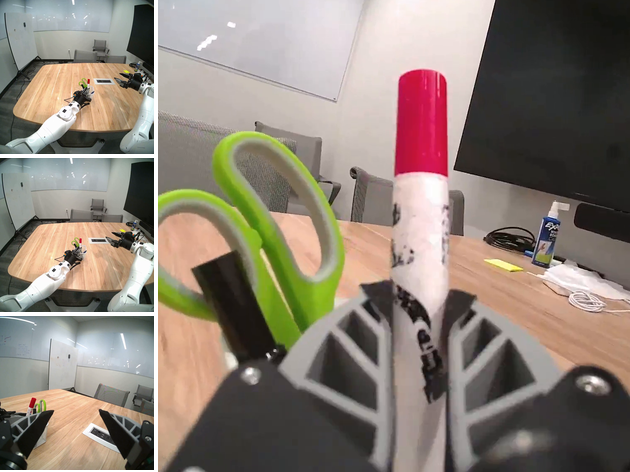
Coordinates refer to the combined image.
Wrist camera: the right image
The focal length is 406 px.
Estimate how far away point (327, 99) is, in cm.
271.5
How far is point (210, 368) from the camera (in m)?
0.284
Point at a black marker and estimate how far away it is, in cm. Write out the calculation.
Location: (233, 306)
Endpoints: (218, 323), (258, 304)
Apparent size = √((258 - 218)² + (323 - 304)²) = 44 px
Actual size ≈ 1.4 cm
Depth = focal length × actual size / apparent size = 406 × 1.4 / 44 = 12.9 cm
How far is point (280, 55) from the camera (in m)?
2.475
